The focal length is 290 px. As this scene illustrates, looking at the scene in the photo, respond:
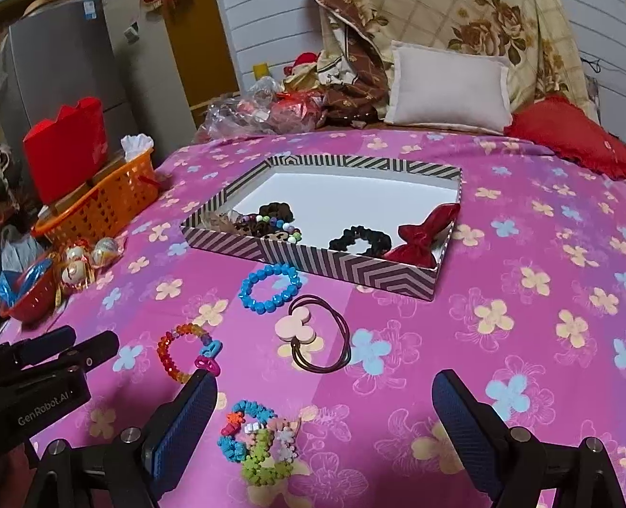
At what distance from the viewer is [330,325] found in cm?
24.2

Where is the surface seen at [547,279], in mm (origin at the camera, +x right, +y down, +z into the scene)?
(238, 16, 230)

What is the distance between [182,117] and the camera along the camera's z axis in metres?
1.40

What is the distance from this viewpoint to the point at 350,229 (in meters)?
0.33

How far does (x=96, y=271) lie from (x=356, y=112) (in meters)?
0.83

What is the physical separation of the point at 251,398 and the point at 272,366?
32 millimetres

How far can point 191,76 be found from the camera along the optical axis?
121.0 centimetres

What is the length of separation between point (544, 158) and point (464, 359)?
0.57 meters

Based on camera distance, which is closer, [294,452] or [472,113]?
[294,452]

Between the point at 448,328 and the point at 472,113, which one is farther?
the point at 472,113

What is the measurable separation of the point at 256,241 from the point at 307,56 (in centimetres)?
104.9

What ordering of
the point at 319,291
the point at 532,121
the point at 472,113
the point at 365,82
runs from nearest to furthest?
the point at 319,291
the point at 532,121
the point at 472,113
the point at 365,82

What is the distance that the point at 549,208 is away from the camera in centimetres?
32.6

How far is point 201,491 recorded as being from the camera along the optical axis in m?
0.14

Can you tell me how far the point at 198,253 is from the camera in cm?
37.9

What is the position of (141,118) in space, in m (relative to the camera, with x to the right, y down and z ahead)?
(-1.054, -0.880, 1.466)

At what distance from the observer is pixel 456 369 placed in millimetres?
185

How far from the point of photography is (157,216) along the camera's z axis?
0.53 metres

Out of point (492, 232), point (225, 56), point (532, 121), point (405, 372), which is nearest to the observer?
point (405, 372)

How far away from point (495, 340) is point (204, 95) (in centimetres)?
154.9

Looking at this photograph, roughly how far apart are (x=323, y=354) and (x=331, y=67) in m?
1.03

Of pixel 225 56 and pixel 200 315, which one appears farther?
pixel 225 56

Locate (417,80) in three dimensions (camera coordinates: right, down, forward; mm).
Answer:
(332, -584, 806)
